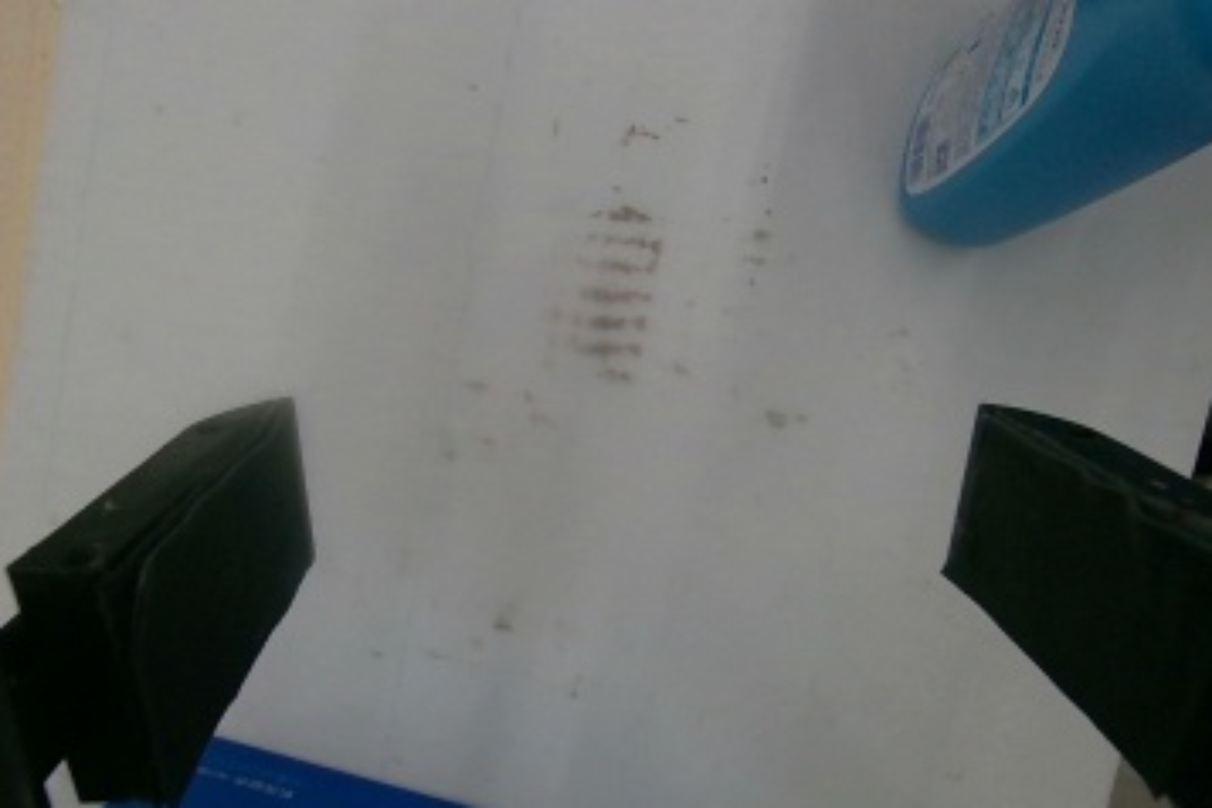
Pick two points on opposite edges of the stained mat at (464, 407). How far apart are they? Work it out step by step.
Real size ≈ 51.2 cm
Edge pixels: (8, 407), (1206, 407)
Apparent size = 1206 − 8 = 1198 px
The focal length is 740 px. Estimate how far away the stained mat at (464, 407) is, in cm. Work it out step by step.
Depth = focal length × real size ÷ apparent size = 740 × 51.2 ÷ 1198 = 31.6 cm
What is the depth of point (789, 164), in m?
0.299
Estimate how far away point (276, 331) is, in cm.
32.3
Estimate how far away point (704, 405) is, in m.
0.306
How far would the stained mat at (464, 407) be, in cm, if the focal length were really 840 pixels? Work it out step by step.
Depth = focal length × real size ÷ apparent size = 840 × 51.2 ÷ 1198 = 35.9 cm
